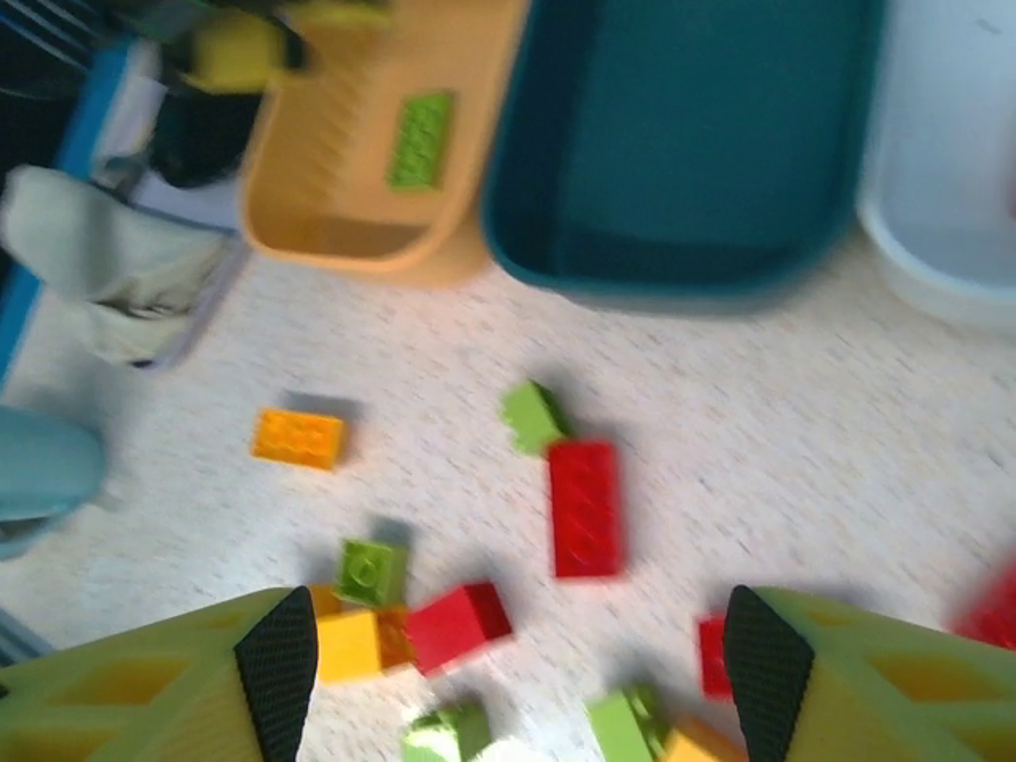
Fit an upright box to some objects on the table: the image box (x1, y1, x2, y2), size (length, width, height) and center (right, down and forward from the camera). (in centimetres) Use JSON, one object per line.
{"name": "red toy block", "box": [406, 581, 513, 676], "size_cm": [4.3, 2.9, 3.2], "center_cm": [-2.2, 12.1, 30.7]}

